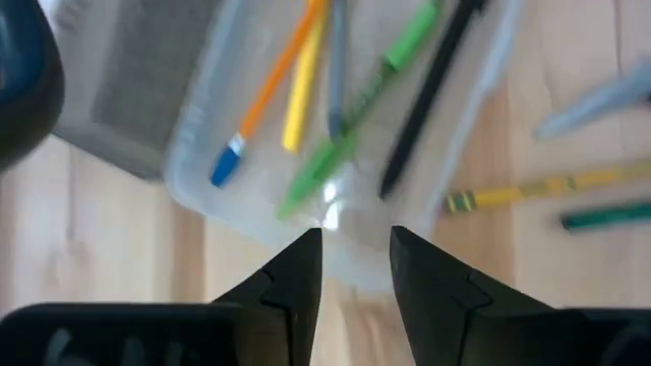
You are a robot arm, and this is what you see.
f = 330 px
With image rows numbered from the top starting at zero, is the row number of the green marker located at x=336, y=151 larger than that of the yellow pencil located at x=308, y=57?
yes

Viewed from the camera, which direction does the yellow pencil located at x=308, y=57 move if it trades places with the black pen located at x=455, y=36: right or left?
right

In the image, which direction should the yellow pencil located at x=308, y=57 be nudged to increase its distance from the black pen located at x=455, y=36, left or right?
left

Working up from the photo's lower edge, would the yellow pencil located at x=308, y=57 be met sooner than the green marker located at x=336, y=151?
no

